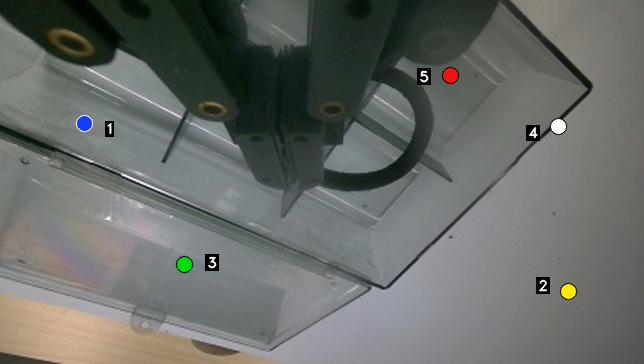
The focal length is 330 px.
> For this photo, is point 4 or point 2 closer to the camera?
Point 4
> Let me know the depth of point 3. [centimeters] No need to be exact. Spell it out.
Twenty centimetres
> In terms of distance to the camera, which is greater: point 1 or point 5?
Point 5
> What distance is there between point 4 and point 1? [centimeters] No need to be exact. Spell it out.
Twenty-three centimetres
